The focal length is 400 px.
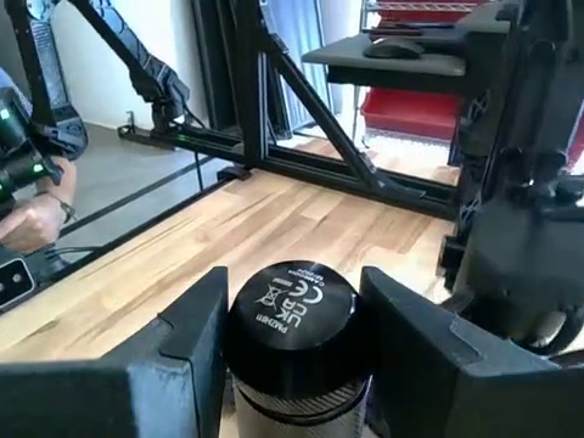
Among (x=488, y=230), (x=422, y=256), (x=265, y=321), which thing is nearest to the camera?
(x=265, y=321)

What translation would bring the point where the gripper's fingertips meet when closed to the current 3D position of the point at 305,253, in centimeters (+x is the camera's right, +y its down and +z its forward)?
(1.4, 2.5, 38.8)

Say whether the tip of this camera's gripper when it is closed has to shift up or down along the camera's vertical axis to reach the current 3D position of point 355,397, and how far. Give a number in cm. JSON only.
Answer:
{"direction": "down", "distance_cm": 2.2}

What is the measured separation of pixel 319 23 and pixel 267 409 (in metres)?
1.548

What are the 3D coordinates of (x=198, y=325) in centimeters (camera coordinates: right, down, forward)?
(-1.7, 1.9, 7.1)

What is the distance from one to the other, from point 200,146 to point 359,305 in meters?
0.643

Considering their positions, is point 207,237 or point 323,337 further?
point 207,237

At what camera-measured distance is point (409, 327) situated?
0.254 ft

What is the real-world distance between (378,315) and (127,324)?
1.133 feet

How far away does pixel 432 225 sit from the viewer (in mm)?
566

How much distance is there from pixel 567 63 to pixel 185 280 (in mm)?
379

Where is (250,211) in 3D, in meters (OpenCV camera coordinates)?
(-0.064, -0.012, 0.588)

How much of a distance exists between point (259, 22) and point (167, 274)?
33.1cm

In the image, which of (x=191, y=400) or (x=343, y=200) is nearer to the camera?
(x=191, y=400)

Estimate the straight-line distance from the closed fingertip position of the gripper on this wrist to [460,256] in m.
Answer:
0.207

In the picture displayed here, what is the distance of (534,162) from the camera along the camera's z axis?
0.234 m

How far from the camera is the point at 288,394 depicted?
82mm

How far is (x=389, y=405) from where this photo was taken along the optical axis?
0.088 metres

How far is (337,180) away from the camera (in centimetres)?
64.3

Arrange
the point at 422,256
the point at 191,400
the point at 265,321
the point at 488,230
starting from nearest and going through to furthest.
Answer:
the point at 191,400 < the point at 265,321 < the point at 488,230 < the point at 422,256

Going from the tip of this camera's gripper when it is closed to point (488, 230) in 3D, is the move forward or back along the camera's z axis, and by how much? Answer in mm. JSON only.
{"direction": "forward", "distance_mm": 109}

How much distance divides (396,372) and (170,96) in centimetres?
61.8

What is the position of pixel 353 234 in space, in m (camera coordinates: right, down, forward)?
(0.083, 0.021, 0.542)

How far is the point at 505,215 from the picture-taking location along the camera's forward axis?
0.223 meters

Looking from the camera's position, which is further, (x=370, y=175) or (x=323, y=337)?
(x=370, y=175)

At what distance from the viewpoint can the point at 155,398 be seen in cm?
4.9

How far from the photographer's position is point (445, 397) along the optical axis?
2.65 inches
